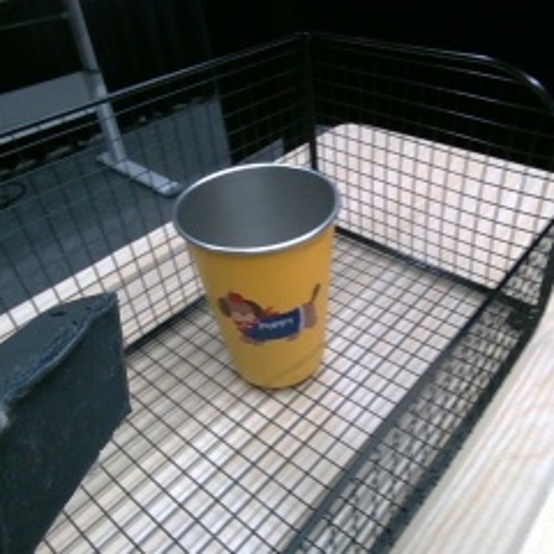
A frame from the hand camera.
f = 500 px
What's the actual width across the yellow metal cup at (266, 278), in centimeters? 6.7cm
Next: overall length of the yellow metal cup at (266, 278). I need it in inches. 4.8in
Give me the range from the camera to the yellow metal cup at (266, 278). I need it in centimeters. 23.7cm
